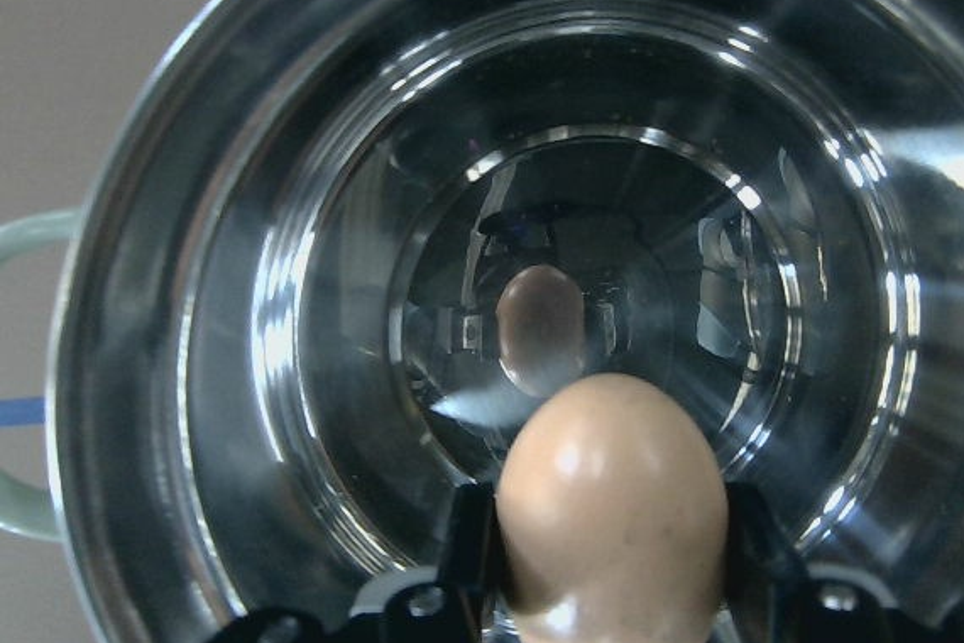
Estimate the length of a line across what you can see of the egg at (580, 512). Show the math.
Real span ≈ 4.0 cm
Edge pixels: (498, 512), (726, 512)
Apparent span = 726 - 498 = 228 px
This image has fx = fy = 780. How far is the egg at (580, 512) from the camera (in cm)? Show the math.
Depth = focal length × real span / apparent span = 780 × 4.0 / 228 = 13.7 cm
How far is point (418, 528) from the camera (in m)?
0.250
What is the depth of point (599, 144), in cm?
25.3
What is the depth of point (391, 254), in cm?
25.0
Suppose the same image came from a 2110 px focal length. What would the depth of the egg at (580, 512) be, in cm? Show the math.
Depth = focal length × real span / apparent span = 2110 × 4.0 / 228 = 37.0 cm
